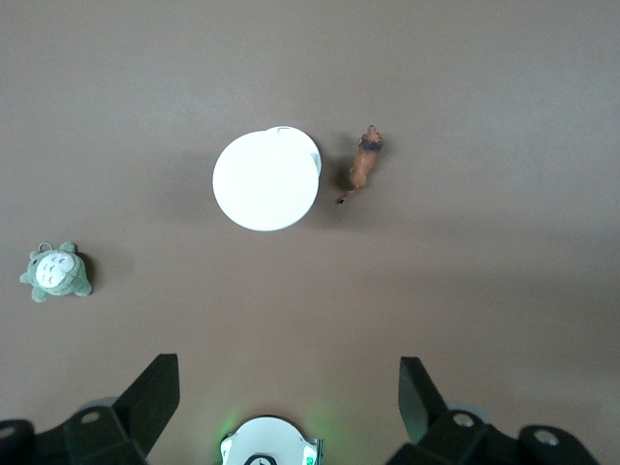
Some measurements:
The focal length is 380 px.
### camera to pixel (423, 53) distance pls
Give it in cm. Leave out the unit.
58.1

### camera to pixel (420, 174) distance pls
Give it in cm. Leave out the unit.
62.0

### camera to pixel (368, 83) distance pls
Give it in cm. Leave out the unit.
59.4

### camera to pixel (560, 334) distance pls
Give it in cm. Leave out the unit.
66.7

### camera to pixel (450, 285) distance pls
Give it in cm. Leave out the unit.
65.6

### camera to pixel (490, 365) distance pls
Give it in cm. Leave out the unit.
68.5

